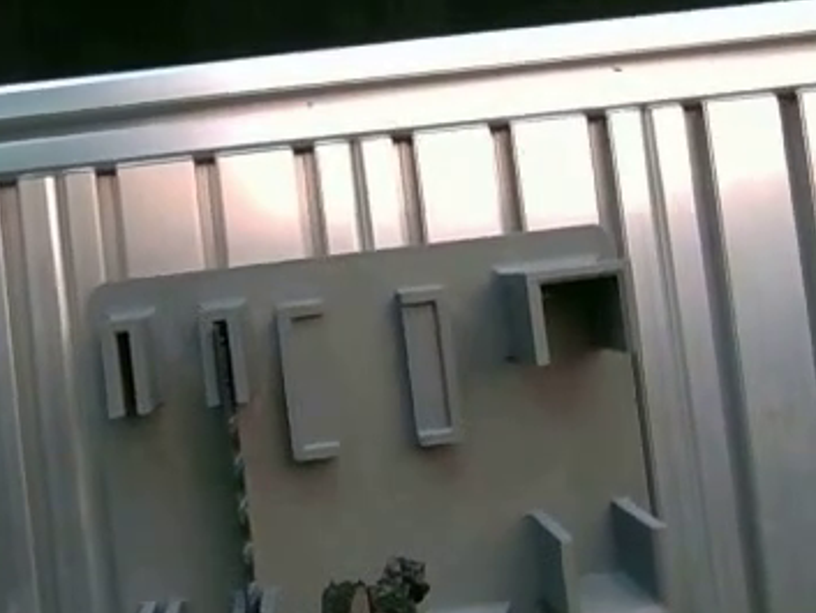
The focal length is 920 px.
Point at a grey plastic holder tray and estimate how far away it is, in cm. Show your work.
Location: (433, 399)
Edge pixels: (117, 520), (645, 461)
Apparent size = sqrt((645 - 117)^2 + (520 - 461)^2) = 531 px
True size ≈ 20.7 cm
Depth = focal length * true size / apparent size = 920 * 20.7 / 531 = 35.9 cm
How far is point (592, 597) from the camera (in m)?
0.333
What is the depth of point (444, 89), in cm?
37.1
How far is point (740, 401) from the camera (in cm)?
36.4
